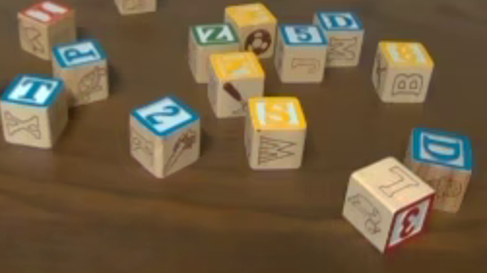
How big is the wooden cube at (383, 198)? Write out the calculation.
Actual span ≈ 4.5 cm
Edge pixels: (356, 173), (420, 233)
Apparent span = √((420 - 356)² + (233 - 173)²) = 88 px
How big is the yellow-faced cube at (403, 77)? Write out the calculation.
Actual span ≈ 3.9 cm
Edge pixels: (403, 43), (403, 101)
Apparent span = 101 - 43 = 58 px
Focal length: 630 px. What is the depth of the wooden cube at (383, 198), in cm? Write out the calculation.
Distance = focal length × actual span / apparent span = 630 × 4.5 / 88 = 32.2 cm
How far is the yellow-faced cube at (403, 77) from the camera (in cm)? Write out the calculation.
Distance = focal length × actual span / apparent span = 630 × 3.9 / 58 = 42.4 cm
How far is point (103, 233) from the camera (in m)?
0.318
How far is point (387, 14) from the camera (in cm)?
53.4
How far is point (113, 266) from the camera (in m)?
0.300
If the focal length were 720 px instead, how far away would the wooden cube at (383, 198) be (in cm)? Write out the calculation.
Distance = focal length × actual span / apparent span = 720 × 4.5 / 88 = 36.8 cm
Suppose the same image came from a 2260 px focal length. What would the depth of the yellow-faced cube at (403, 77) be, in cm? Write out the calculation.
Distance = focal length × actual span / apparent span = 2260 × 3.9 / 58 = 152.0 cm
